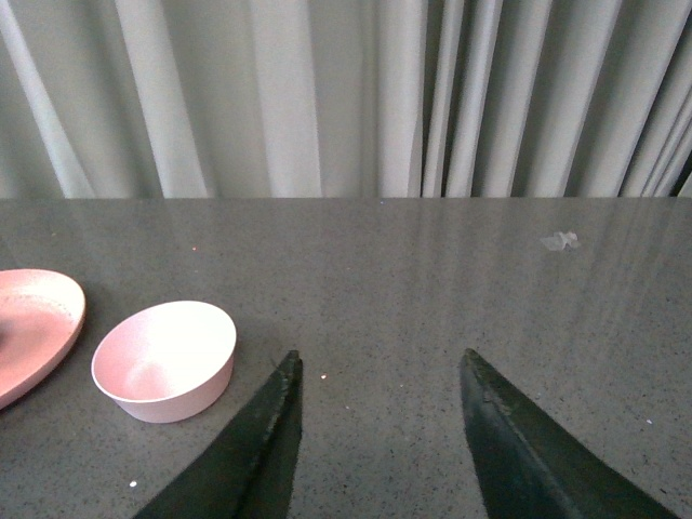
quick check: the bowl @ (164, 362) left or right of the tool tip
left
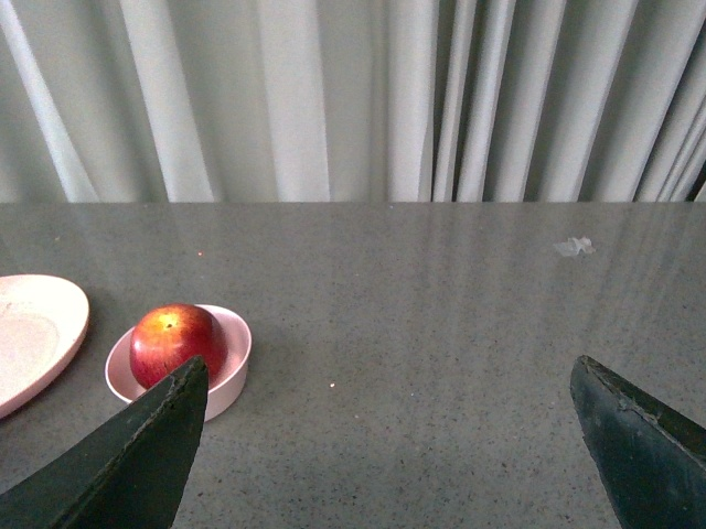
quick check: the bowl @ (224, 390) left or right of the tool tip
left
